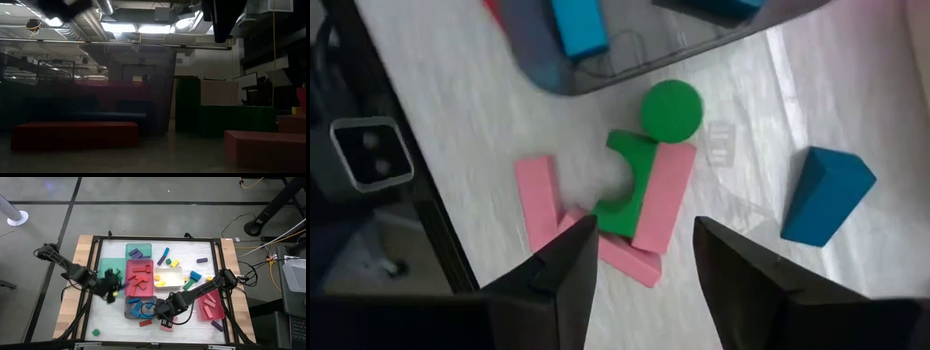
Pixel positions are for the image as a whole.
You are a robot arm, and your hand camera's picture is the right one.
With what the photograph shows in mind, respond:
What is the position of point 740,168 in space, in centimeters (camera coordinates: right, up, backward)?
(8.0, 0.5, -20.8)

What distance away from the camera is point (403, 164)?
218 millimetres

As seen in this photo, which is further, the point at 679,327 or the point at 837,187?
the point at 679,327

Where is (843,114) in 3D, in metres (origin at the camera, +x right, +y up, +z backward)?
(0.139, 0.038, -0.194)

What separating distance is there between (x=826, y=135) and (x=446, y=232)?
0.281 meters

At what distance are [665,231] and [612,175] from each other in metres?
0.053

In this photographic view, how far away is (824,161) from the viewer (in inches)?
7.45

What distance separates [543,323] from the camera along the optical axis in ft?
0.171

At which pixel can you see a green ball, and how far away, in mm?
(671, 108), 145 mm

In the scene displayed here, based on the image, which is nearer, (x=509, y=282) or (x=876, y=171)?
(x=509, y=282)

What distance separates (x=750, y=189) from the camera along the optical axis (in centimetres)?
21.1

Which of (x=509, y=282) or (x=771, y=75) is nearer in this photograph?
(x=509, y=282)

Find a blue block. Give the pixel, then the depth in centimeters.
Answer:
(825, 191), 18.9 centimeters

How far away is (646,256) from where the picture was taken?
211 millimetres

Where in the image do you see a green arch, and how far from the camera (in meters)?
(646, 174), 0.194 meters

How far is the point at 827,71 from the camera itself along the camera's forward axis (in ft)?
0.622

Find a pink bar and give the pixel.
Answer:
(663, 196)

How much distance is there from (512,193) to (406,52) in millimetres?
124

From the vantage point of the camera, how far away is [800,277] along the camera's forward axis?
6.4cm

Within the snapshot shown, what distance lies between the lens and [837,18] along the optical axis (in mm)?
183

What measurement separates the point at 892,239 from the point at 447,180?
12.41 inches
